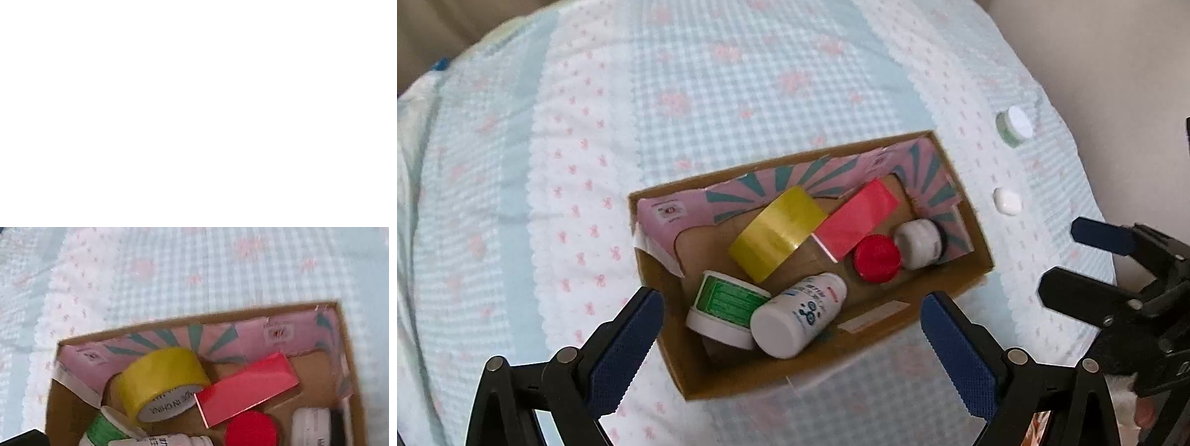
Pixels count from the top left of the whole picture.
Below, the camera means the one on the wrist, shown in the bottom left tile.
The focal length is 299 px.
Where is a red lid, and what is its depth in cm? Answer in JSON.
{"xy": [251, 437], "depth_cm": 28.2}
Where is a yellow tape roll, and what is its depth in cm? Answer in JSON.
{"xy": [162, 380], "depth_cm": 27.5}
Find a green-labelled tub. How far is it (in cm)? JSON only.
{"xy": [99, 435], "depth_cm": 29.8}
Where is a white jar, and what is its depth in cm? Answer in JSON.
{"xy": [316, 435], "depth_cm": 25.2}
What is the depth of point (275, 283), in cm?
36.6
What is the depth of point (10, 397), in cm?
45.4
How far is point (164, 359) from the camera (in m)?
0.285
